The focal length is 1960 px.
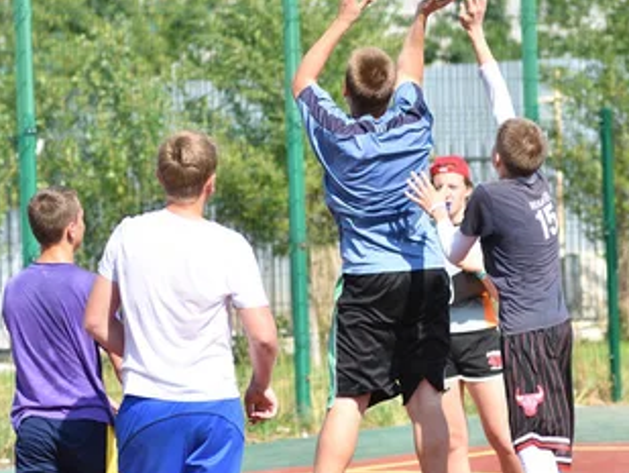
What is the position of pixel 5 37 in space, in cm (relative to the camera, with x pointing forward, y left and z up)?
(3488, 548, 352)

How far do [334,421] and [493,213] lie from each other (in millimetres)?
1225

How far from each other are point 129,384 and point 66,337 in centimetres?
92

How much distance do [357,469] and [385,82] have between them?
5549 millimetres

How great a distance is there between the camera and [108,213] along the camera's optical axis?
61.7 ft

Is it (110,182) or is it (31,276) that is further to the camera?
(110,182)

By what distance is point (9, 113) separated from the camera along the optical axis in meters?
26.6

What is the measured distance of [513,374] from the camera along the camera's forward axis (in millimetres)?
8665

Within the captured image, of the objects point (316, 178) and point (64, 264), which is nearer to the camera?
point (64, 264)

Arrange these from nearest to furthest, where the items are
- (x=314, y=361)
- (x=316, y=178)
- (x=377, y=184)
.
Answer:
1. (x=377, y=184)
2. (x=314, y=361)
3. (x=316, y=178)

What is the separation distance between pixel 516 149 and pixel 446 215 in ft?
2.16

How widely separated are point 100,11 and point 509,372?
35.2 meters

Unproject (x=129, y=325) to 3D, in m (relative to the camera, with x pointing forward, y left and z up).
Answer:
(6.84, 0.64, -0.31)

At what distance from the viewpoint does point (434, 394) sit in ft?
27.6

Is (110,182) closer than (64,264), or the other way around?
(64,264)

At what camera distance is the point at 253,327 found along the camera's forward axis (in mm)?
6745

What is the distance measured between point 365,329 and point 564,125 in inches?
695

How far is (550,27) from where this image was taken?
4236 cm

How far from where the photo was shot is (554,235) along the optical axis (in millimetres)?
8873

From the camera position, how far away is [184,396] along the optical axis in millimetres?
6774

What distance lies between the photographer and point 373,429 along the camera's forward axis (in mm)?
15609

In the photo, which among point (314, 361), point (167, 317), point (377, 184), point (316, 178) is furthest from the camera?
point (316, 178)

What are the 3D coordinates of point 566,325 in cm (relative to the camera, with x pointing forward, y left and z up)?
(882, -114, -40)
